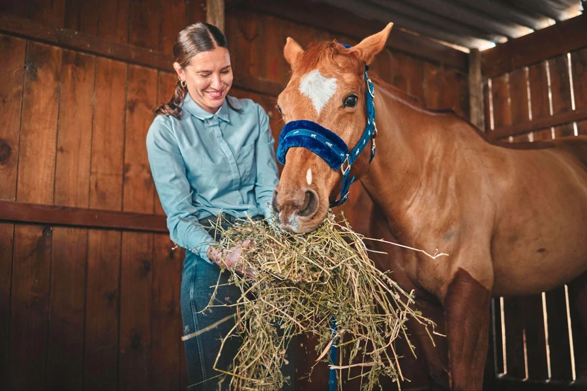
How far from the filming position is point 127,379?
9.82 ft

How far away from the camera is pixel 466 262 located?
2.36 m

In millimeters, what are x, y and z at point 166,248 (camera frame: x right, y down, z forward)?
(-771, 323, 3244)

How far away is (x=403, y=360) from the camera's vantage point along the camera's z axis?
13.2ft

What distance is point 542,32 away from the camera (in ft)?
13.8

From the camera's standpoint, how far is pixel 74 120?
298cm

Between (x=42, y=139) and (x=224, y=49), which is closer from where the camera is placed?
(x=224, y=49)

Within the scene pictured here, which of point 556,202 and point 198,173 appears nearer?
point 198,173

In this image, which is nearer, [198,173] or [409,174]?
[198,173]

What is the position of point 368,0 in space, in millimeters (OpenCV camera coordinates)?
(543, -1415, 3879)

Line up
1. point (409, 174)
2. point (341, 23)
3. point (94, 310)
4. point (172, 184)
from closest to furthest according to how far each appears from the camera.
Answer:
point (172, 184), point (409, 174), point (94, 310), point (341, 23)

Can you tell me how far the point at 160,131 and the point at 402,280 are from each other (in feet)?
4.46

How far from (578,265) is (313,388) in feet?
5.99

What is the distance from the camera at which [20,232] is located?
2.75 metres

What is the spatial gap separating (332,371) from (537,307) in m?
2.97

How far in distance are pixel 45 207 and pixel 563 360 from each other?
3632 mm

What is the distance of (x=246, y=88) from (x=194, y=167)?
5.96 ft

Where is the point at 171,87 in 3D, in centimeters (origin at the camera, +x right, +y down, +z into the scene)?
(-77, -68, 336)

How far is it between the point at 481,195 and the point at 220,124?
1.30 m

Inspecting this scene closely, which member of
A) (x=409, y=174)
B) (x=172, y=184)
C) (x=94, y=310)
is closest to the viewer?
(x=172, y=184)

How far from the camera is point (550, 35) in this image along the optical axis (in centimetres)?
416

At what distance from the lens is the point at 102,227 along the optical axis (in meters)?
3.00

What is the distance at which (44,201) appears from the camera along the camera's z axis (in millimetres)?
2836
